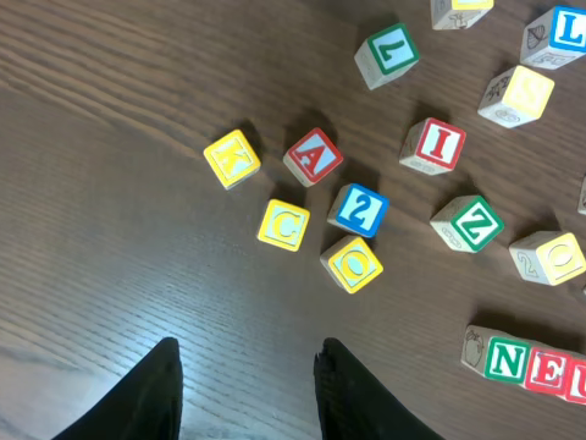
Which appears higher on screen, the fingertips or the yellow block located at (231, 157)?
The yellow block located at (231, 157)
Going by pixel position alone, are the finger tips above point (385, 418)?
Yes
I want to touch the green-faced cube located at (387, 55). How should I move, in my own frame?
Right 9.9 centimeters, then up 5.4 centimeters, then forward 22.8 centimeters
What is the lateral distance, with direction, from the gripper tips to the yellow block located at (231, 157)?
Left 0.9 centimeters
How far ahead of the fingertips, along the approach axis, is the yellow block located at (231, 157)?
19.4 centimeters
